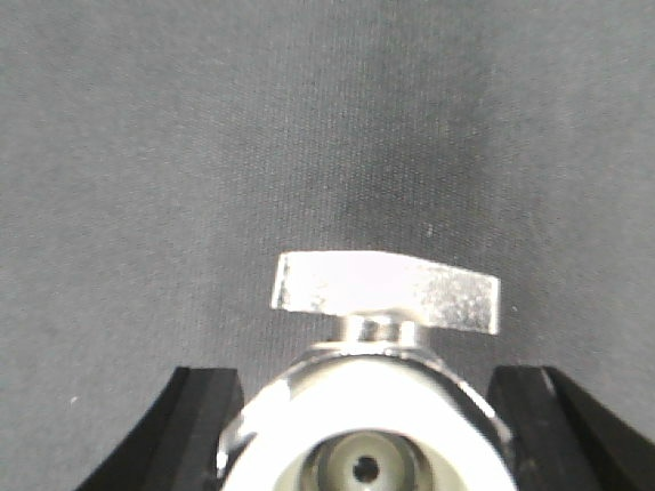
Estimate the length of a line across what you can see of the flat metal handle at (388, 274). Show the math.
Real span ≈ 1.2 cm
Edge pixels: (385, 313), (391, 252)
Apparent span = √((391 - 385)² + (313 - 252)²) = 61 px
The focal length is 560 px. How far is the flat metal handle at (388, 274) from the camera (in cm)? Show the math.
Distance from the camera = focal length · real span / apparent span = 560 · 1.2 / 61 = 11.0 cm
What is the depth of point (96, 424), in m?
0.224
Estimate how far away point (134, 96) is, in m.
0.233
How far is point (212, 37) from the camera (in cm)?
23.5
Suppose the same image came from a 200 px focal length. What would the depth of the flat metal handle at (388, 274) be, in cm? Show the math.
Distance from the camera = focal length · real span / apparent span = 200 · 1.2 / 61 = 3.9 cm
